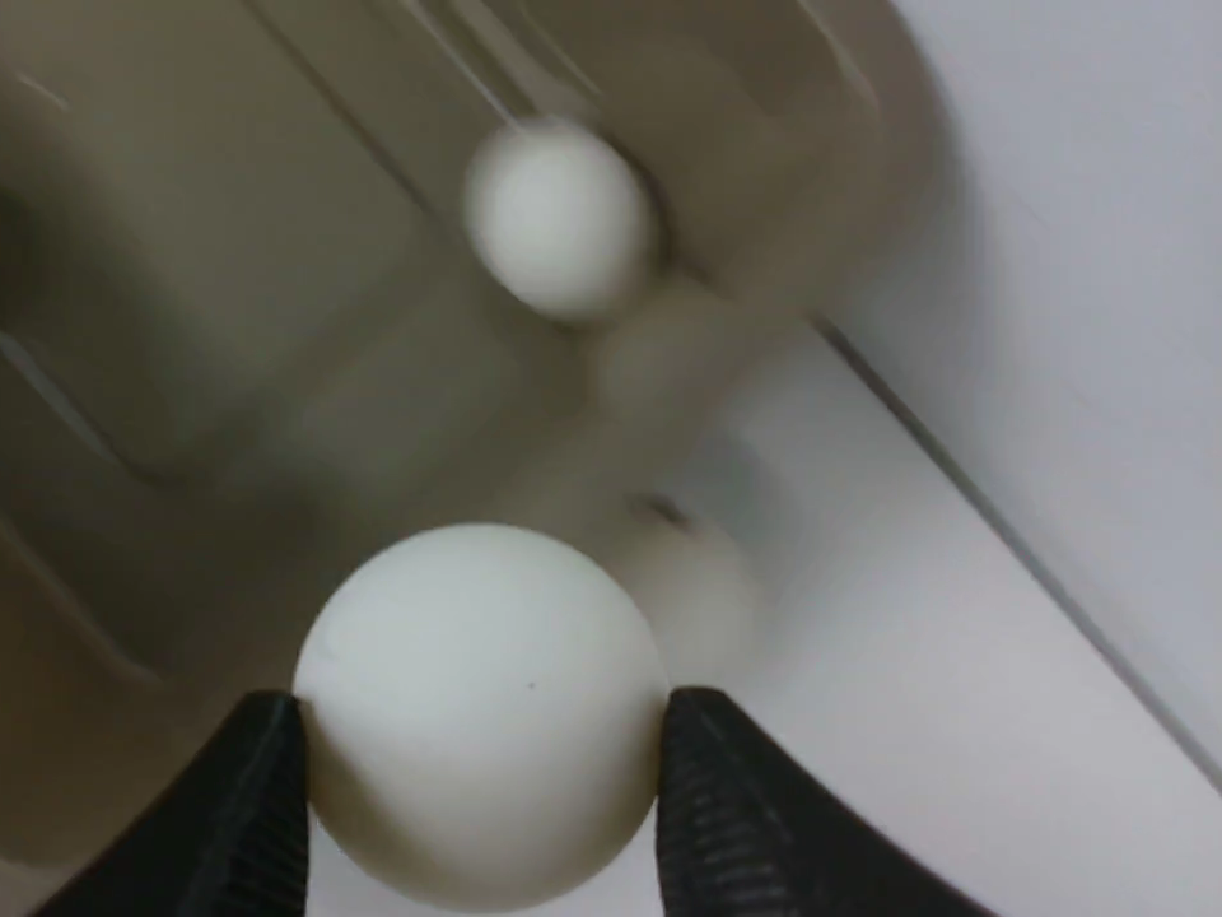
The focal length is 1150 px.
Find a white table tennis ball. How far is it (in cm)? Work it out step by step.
Position in the image: (477, 676)
Endpoints: (310, 744), (667, 689)
Apparent span = √((667 − 310)² + (744 − 689)²) = 361 px
Real span ≈ 3.5 cm
Distance = focal length × real span ÷ apparent span = 1150 × 3.5 ÷ 361 = 11.1 cm
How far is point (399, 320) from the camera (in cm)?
28.5
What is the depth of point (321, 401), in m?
0.281
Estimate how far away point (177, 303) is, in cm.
28.0
